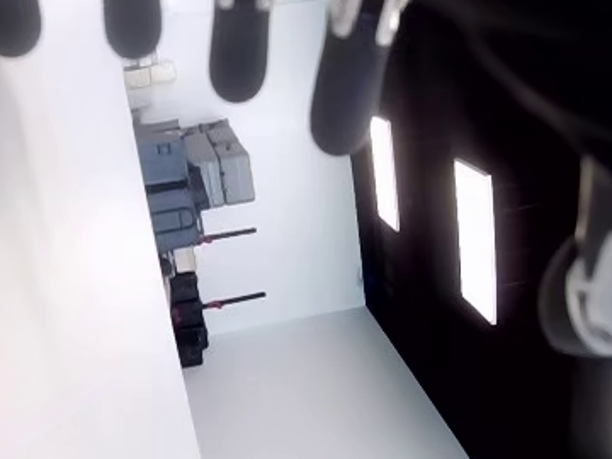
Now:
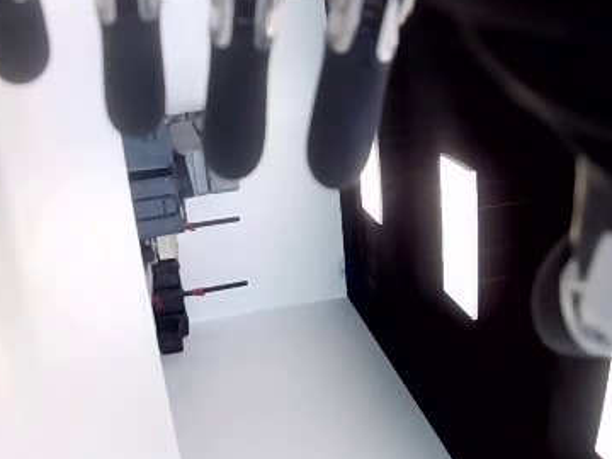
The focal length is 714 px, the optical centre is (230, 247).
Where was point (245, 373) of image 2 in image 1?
[265, 384]
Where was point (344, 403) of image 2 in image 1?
[365, 412]
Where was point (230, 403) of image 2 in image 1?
[251, 415]
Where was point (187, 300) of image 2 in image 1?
[206, 312]
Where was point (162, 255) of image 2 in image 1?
[179, 268]
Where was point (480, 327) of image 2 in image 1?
[499, 331]
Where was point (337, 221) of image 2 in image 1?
[354, 231]
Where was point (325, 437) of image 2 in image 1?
[347, 446]
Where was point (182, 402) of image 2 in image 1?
[203, 414]
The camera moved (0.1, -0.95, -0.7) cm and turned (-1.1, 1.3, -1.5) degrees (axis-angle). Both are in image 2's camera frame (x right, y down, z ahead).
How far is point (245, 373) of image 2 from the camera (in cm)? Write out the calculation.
In image 1: (265, 384)
Lens distortion: small
With the camera's turn undone = (265, 384) rotated by (1.1, -1.3, 1.5) degrees = (245, 370)
Parallax in y = 370 − 373 = -3 px, too small to triangulate
Depth by eye ≈ 468.1 cm
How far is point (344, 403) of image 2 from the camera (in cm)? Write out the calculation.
In image 1: (365, 412)
Lens distortion: small
With the camera's turn undone = (365, 412) rotated by (1.1, -1.3, 1.5) degrees = (344, 400)
Parallax in y = 400 − 403 = -3 px, too small to triangulate
Depth by eye ≈ 438.0 cm
